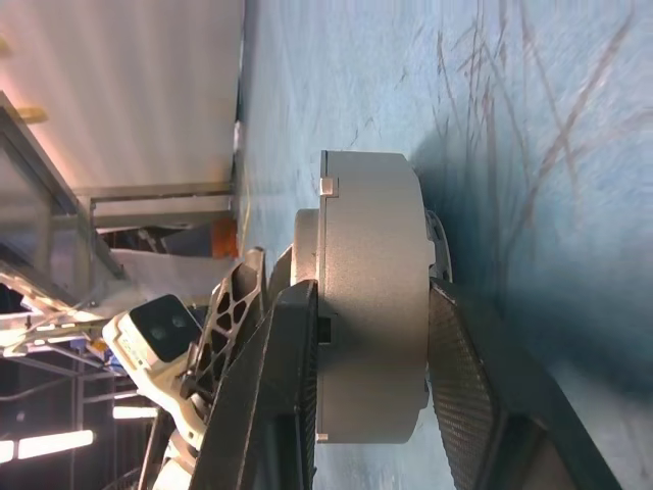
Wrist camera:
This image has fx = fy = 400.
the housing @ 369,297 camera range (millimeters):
90
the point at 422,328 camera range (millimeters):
90
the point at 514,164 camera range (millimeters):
104
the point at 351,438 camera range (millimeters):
102
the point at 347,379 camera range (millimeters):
93
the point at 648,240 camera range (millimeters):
74
